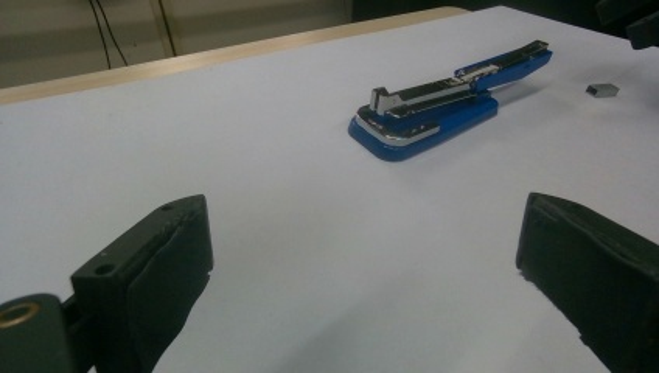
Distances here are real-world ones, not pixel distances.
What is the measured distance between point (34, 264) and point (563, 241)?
0.744 ft

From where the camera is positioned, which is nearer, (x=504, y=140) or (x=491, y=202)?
(x=491, y=202)

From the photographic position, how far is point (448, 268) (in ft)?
0.58

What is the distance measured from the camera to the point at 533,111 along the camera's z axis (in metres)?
0.30

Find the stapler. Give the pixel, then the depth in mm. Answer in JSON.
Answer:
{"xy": [443, 109], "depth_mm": 269}

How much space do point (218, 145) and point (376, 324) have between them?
0.17 metres

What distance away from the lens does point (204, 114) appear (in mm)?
282

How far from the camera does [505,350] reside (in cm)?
14.6

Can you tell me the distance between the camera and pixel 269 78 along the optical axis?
33.4 centimetres

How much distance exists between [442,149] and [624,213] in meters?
0.12

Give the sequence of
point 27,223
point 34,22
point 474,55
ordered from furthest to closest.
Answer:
point 34,22 > point 474,55 > point 27,223

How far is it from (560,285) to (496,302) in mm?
95

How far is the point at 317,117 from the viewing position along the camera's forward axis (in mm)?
284

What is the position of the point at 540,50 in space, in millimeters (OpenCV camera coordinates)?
(196, -127, 312)

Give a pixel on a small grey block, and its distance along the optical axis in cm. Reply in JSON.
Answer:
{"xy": [603, 90], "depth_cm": 32.4}

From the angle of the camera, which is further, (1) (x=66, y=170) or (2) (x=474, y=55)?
(2) (x=474, y=55)

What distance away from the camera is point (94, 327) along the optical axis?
0.194 feet

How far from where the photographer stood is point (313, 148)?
25.1 centimetres

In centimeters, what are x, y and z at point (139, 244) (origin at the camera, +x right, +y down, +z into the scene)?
(-3.8, 1.2, 6.7)
